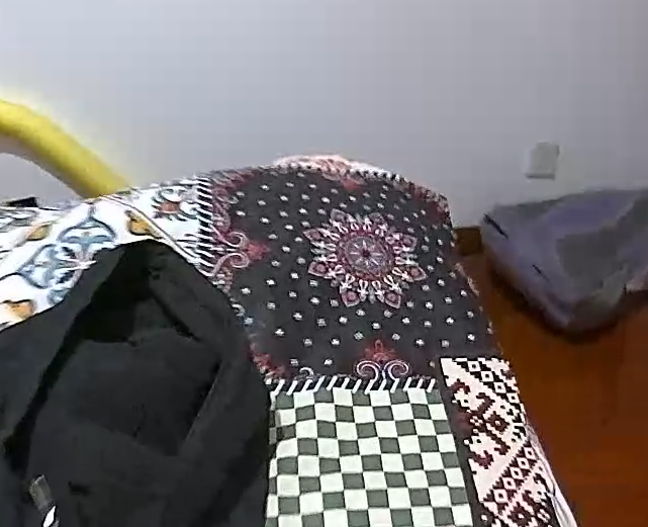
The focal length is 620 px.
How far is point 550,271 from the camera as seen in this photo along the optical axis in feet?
4.051

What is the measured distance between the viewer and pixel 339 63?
1266 mm

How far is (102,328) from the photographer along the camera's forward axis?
0.405m

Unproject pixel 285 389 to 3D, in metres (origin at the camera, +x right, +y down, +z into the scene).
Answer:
(-0.028, 0.095, 0.462)

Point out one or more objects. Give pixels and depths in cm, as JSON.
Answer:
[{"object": "patchwork quilt", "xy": [373, 467], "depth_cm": 41.5}, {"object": "grey backpack", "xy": [580, 245], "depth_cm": 125.8}, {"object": "black zip-up hoodie", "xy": [100, 457], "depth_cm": 31.5}]

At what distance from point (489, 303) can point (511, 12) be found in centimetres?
65.8

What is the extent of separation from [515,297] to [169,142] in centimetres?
84.6

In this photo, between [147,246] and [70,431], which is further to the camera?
[147,246]

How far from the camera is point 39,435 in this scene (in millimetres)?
325

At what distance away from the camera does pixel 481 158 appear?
1.462 meters

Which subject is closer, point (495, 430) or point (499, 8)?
point (495, 430)

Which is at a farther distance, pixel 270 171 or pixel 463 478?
pixel 270 171

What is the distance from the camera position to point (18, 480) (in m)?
0.300

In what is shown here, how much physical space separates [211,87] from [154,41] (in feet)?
0.496

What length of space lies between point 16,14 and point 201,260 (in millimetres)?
861

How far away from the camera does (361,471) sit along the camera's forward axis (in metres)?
0.412

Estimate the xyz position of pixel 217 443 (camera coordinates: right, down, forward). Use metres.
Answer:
(-0.061, 0.105, 0.349)

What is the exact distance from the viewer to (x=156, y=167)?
4.276ft
